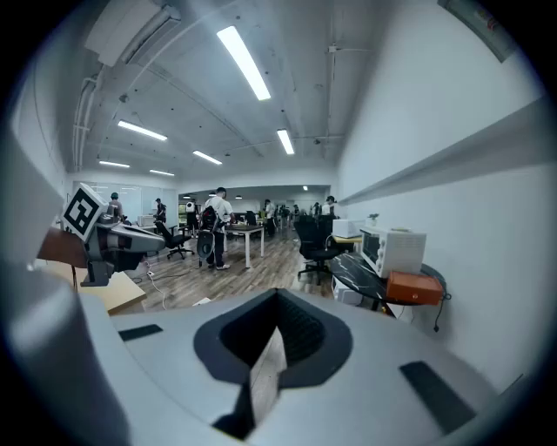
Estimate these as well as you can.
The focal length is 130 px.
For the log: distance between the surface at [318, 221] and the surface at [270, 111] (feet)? 9.3 feet
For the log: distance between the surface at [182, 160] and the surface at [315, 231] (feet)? 21.5 feet
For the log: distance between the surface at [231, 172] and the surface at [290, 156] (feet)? 8.4 feet
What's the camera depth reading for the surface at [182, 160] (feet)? 16.2 feet
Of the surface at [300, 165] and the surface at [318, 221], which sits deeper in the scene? The surface at [300, 165]
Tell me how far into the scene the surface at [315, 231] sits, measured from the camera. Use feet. 8.0 feet
